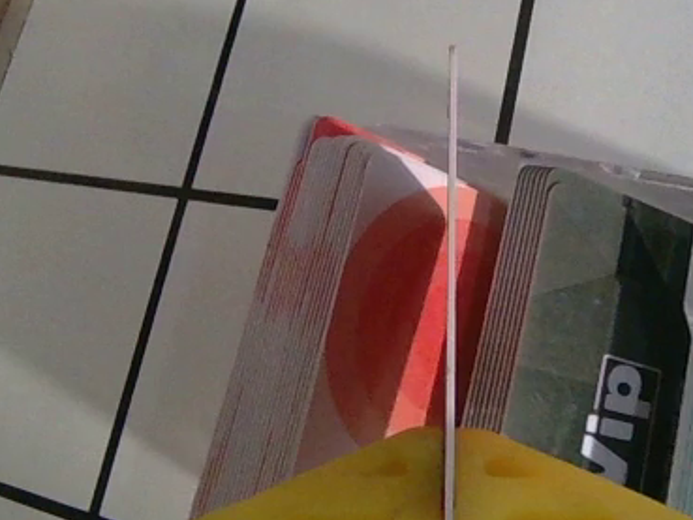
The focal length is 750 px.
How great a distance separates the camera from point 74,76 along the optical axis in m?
0.277

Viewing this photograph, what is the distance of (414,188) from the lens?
0.129 meters

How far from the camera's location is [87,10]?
0.926 ft

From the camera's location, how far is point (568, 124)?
193mm

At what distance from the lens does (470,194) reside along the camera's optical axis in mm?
135

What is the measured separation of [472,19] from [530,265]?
110 mm

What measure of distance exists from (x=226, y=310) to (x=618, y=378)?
5.04 inches

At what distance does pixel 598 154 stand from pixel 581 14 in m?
0.043

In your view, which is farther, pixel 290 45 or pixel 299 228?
pixel 290 45

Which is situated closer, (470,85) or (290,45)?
(470,85)

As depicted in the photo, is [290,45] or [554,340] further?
[290,45]

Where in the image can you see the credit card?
(451, 237)

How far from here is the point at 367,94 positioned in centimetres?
22.3

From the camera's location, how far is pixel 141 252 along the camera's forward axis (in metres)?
0.244

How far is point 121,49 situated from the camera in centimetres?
27.0

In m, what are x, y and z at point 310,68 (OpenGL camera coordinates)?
(-0.011, 0.061, -0.233)

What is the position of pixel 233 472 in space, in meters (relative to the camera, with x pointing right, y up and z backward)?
(-0.018, -0.035, -0.128)
